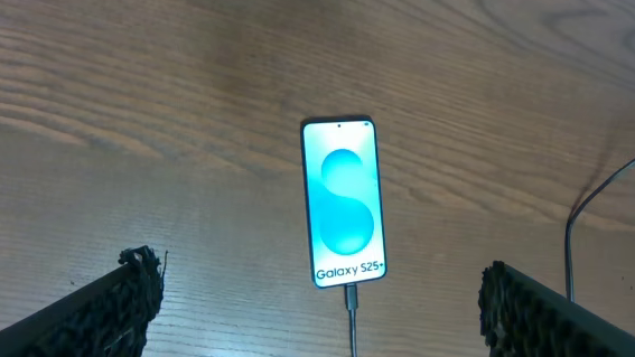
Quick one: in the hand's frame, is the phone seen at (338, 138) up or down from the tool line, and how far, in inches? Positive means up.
-2.7

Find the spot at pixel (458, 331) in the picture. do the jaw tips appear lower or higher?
higher

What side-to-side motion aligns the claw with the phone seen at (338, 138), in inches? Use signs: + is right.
+0.7

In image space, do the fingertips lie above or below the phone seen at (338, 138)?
below

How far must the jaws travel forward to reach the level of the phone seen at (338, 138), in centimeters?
25.6

